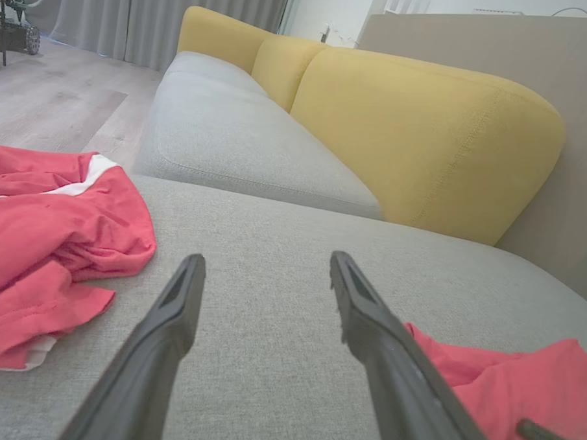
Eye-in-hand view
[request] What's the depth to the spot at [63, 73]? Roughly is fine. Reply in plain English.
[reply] Close to 201 centimetres.
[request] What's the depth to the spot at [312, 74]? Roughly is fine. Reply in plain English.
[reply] Close to 147 centimetres.
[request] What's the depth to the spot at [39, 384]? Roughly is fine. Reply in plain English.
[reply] Close to 15 centimetres.
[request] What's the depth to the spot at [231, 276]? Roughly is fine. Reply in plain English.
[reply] Close to 27 centimetres.
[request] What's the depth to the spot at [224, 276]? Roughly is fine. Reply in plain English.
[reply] Close to 27 centimetres.
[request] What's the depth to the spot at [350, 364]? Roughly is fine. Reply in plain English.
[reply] Close to 24 centimetres.
